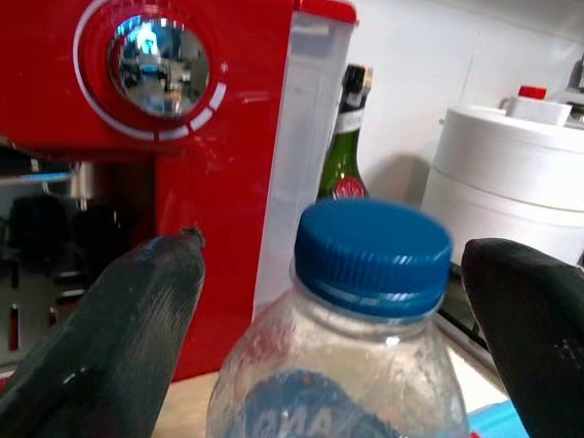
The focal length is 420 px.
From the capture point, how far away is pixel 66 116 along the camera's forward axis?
0.610 feet

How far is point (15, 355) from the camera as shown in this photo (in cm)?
27.1

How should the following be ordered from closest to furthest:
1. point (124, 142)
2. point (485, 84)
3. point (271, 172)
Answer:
point (124, 142)
point (271, 172)
point (485, 84)

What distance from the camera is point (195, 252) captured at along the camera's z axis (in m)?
0.089

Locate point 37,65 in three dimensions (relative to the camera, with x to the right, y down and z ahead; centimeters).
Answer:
(-10.6, -6.4, 17.4)

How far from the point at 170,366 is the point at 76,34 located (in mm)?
156

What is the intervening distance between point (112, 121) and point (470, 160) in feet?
1.183

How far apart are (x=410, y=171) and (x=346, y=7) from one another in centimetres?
40.1

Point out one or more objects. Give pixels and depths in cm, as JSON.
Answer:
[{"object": "ridged blue cap", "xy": [374, 256], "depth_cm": 7.7}, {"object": "coffee machine", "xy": [121, 119], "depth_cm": 19.8}]

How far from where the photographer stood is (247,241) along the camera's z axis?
0.887 feet

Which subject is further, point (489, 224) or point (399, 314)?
point (489, 224)

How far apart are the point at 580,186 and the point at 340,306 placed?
0.433m

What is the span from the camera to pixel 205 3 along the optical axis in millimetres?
194

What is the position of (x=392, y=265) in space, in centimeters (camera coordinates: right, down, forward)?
(1.9, 0.9, 7.8)

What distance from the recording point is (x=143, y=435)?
71mm

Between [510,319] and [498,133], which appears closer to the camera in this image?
[510,319]

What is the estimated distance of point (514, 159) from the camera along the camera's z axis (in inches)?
16.04

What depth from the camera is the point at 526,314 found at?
0.075 meters
